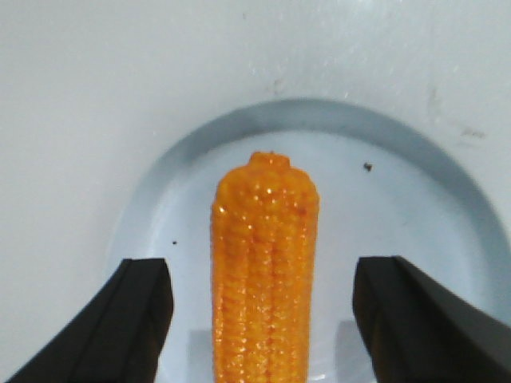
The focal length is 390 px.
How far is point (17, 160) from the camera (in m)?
0.21
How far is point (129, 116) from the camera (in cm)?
19.5
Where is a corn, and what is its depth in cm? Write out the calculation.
Pixel: (265, 207)
Edge pixels: (212, 266), (312, 270)
Apparent span = sqrt((312 - 212)**2 + (270 - 266)**2) = 100 px
True span ~ 3.6 cm
Distance from the camera = focal length * true span / apparent span = 390 * 3.6 / 100 = 14.0 cm
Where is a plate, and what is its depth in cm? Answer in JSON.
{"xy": [398, 197], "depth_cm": 17.1}
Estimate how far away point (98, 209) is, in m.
0.20
